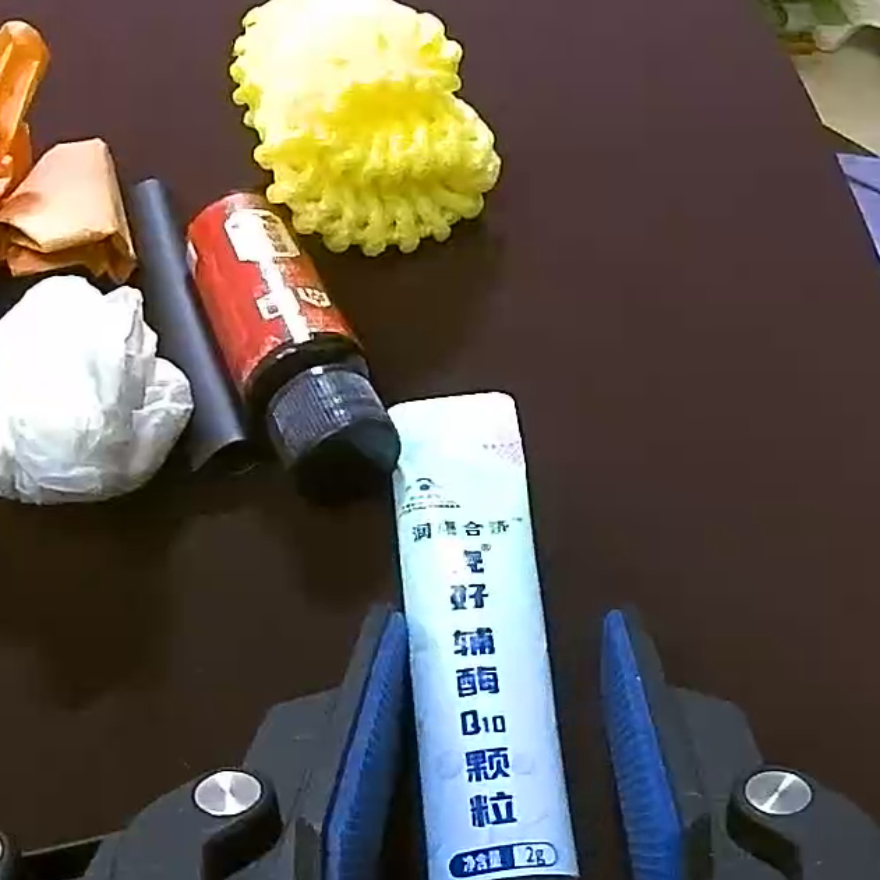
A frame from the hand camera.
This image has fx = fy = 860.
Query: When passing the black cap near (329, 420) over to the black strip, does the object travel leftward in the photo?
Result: yes
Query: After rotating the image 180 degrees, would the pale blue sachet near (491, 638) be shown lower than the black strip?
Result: no
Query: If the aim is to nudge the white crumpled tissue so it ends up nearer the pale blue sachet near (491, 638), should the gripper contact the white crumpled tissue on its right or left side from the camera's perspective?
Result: left
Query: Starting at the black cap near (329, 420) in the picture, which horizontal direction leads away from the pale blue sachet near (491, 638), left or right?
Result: left
